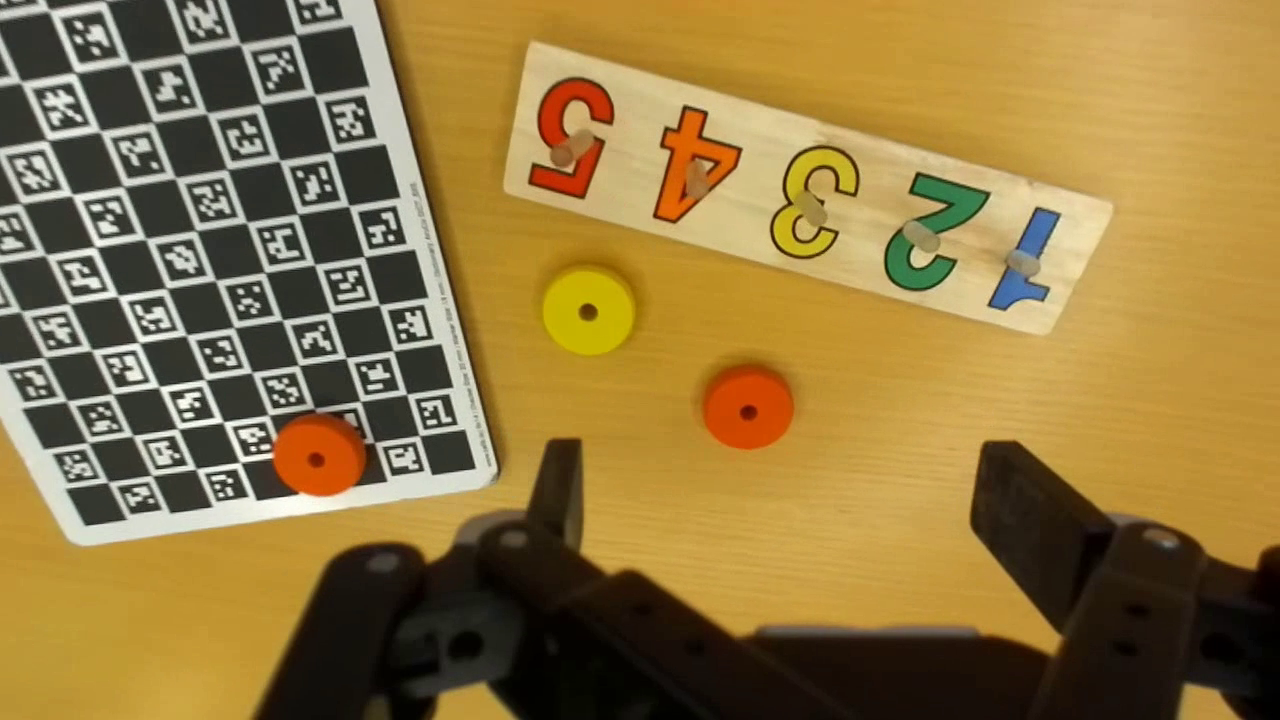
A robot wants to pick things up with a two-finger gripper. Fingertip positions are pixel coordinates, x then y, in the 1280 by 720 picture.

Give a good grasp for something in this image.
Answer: [[520, 283], [658, 328]]

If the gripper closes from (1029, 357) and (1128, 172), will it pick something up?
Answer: No

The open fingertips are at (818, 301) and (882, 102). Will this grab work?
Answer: Yes

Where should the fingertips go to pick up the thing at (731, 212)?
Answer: [[769, 288], [838, 89]]

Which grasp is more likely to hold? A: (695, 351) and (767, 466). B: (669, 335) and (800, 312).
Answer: A

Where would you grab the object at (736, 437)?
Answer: [[678, 415], [816, 391]]

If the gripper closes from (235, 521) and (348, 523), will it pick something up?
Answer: No

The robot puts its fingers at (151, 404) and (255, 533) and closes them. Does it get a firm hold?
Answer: No

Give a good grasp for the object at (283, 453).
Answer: [[262, 411], [383, 487]]

